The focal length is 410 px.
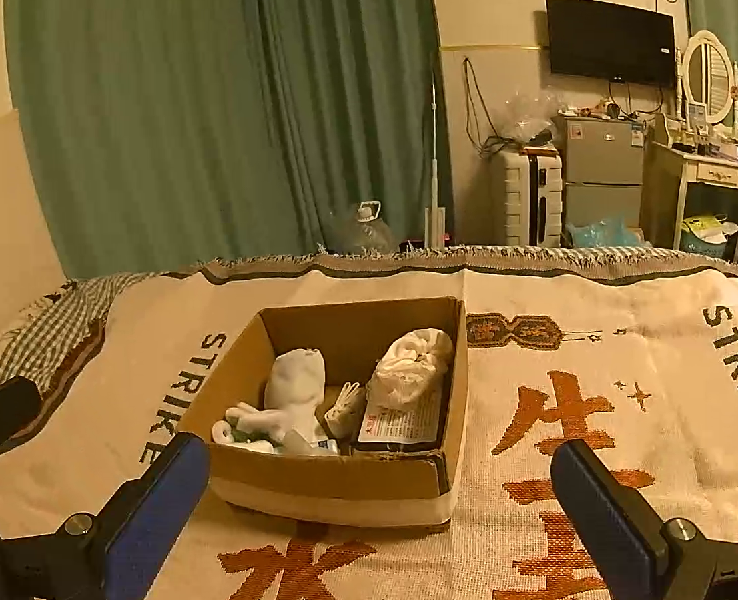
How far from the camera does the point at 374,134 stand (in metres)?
2.092

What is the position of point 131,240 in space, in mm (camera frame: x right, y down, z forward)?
(-749, -194, 1135)

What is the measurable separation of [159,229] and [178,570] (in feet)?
4.000

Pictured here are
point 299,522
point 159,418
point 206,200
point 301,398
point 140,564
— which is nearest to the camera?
point 140,564

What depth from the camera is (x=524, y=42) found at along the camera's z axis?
1662mm

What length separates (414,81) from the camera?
193.5cm

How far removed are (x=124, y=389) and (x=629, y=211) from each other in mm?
1956

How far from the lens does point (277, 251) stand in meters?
2.108

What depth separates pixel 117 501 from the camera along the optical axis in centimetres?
6.9

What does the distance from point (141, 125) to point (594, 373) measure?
1.400 metres

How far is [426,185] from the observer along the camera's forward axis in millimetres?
2165

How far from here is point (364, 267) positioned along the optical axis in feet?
2.191

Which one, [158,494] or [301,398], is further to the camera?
[301,398]

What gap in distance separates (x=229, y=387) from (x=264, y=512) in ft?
0.401

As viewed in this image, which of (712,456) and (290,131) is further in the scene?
(290,131)

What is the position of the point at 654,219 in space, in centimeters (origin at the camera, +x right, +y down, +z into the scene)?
(150.4, -44.3, 176.9)

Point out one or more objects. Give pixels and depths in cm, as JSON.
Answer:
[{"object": "white suitcase", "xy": [530, 198], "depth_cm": 165.9}, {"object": "flat printed packet", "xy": [403, 425], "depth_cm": 32.8}, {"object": "white rolled sock", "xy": [297, 383], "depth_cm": 39.1}, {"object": "brown cardboard box", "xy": [329, 478], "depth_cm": 25.8}, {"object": "blanket", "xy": [683, 378], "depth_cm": 35.8}, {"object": "crumpled white cloth", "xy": [413, 365], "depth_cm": 33.7}]

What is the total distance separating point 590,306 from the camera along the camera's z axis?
50.0 centimetres
